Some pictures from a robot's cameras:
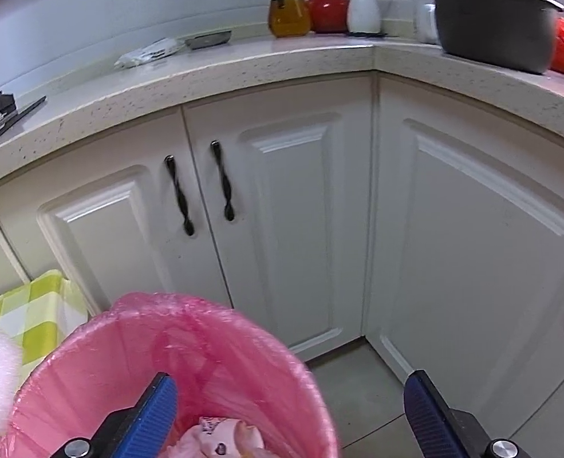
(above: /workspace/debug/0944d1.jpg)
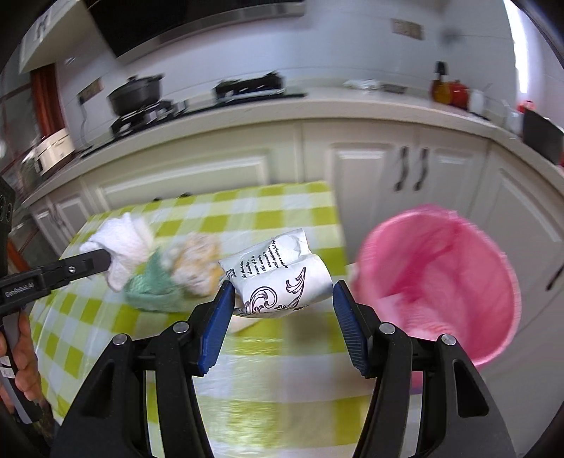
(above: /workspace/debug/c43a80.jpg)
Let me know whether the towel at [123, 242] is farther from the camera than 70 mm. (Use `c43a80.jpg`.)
Yes
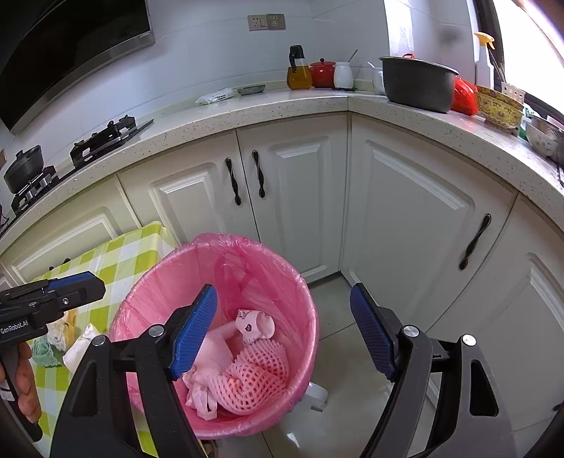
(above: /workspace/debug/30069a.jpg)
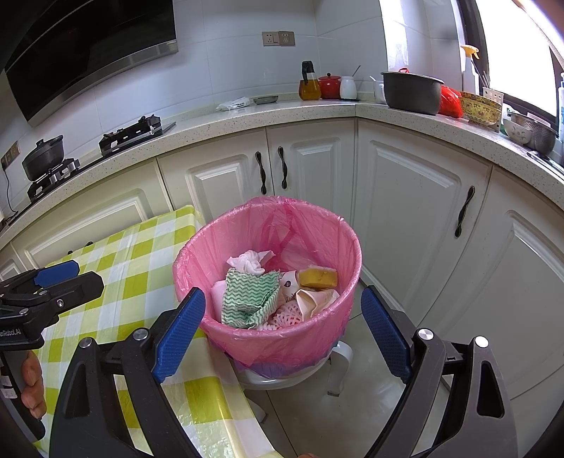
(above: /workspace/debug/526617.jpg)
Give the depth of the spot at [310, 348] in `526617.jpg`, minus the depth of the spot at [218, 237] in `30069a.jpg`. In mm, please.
-67 mm
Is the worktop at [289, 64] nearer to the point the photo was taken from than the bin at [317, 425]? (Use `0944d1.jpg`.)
No
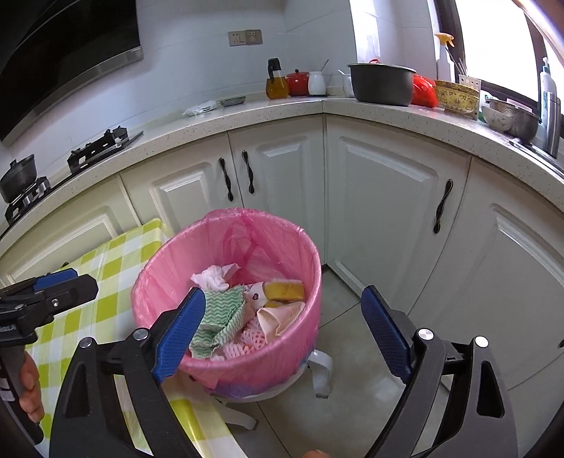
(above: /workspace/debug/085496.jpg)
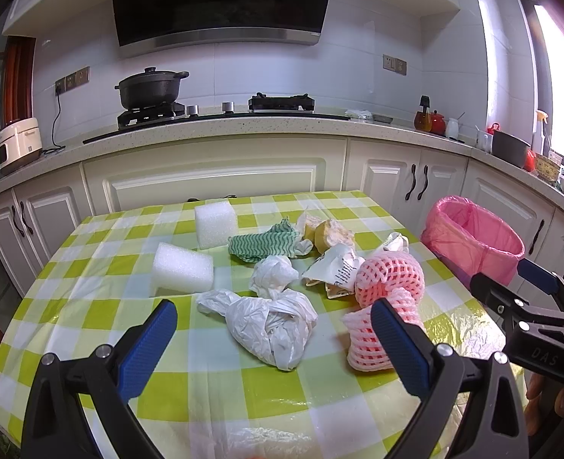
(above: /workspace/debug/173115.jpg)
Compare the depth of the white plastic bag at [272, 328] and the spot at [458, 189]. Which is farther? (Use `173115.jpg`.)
The spot at [458, 189]
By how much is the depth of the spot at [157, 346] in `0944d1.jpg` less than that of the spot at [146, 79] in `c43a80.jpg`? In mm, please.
254 mm
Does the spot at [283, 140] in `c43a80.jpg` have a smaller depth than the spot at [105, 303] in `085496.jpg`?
No
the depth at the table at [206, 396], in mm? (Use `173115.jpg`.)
174 mm
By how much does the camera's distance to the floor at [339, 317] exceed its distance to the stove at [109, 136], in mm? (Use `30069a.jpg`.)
382 mm
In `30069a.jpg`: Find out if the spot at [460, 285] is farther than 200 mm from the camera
Yes
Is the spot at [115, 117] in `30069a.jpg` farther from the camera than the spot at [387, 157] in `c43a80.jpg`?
Yes
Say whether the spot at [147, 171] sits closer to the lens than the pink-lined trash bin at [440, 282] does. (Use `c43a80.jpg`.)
No
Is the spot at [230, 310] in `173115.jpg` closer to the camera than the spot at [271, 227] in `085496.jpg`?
Yes
